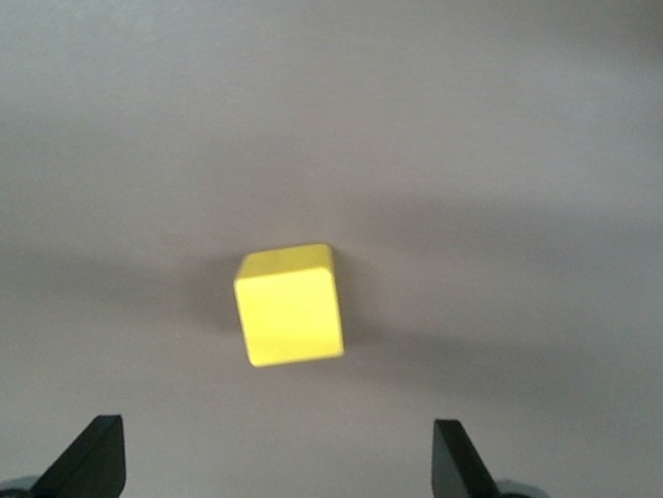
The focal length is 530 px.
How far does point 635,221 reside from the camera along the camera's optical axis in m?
0.30

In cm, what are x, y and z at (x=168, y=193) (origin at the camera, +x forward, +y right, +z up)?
(30.0, -9.4, 3.2)

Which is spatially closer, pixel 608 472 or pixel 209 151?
pixel 209 151

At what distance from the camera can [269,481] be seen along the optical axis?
0.35 meters

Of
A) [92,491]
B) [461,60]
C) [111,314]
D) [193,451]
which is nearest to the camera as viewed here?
[92,491]

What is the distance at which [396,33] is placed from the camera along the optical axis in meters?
0.28

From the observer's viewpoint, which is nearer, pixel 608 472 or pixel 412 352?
pixel 412 352

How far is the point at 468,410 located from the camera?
1.109 ft

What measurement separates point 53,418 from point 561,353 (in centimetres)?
32.9

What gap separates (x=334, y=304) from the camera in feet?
0.88

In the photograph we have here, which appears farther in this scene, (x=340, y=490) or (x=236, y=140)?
(x=340, y=490)

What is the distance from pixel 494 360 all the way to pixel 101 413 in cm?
25.5

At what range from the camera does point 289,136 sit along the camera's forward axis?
291mm

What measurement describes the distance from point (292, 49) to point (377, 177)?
83 mm

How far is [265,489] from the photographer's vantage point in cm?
35.5

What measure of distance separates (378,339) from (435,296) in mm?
44

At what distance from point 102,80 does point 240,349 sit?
0.18m

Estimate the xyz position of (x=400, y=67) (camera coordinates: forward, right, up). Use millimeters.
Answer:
(281, 37, 98)

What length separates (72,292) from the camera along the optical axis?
31.6 centimetres

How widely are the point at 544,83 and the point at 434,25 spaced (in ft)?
0.22

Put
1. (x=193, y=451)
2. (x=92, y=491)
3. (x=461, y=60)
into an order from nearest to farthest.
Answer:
(x=92, y=491) < (x=461, y=60) < (x=193, y=451)

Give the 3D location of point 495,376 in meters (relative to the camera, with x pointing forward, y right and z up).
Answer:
(0.331, 0.102, -0.080)

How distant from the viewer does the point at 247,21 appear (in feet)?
0.90
